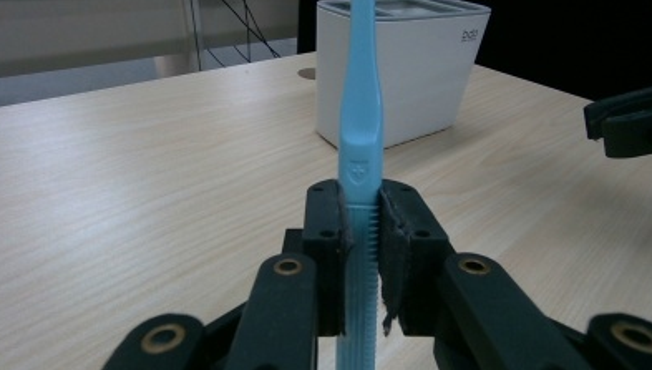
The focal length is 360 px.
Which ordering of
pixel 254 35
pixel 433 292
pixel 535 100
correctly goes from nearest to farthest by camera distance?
pixel 433 292, pixel 535 100, pixel 254 35

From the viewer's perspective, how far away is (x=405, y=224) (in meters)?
0.075

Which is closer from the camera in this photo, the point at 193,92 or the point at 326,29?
the point at 326,29

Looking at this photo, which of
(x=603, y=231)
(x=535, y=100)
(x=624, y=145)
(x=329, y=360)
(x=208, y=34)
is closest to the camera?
(x=329, y=360)

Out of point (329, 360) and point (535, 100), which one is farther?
point (535, 100)

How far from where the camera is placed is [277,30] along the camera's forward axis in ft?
5.684

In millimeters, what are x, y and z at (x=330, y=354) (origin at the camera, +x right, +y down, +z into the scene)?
(2, 79, 168)

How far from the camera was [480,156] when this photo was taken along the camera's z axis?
328mm

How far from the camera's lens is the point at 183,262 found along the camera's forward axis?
205 mm

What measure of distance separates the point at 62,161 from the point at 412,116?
28.4 cm

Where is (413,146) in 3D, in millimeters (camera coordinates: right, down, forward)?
(82, -35, 334)

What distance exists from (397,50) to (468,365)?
236 millimetres

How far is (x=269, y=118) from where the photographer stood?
0.362m

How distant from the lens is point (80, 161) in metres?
0.278

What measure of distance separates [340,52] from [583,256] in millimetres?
217

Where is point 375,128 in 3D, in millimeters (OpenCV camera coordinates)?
(11, -12, 80)

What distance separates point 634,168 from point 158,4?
1.536 meters

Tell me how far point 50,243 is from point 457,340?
234 millimetres

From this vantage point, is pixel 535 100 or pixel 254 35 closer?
pixel 535 100

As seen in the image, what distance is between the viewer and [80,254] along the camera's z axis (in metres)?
0.204

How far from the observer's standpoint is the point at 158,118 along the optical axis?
1.130ft

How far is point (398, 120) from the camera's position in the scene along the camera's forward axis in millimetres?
309

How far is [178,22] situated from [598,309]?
1616 millimetres
